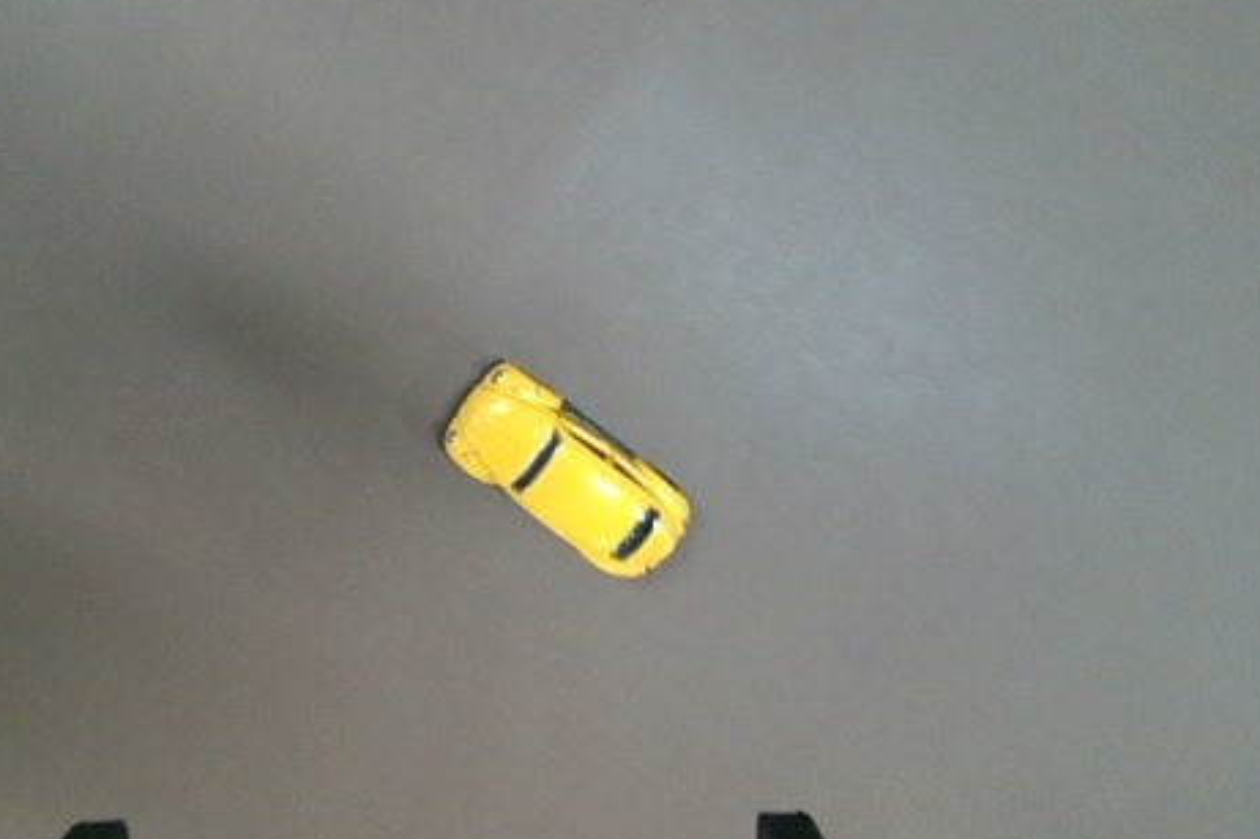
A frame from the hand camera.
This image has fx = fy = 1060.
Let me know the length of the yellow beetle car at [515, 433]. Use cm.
Around 10.2 centimeters long.
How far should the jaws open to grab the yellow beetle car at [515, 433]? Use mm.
Close to 44 millimeters.
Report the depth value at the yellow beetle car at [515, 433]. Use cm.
That's 40.4 centimeters.
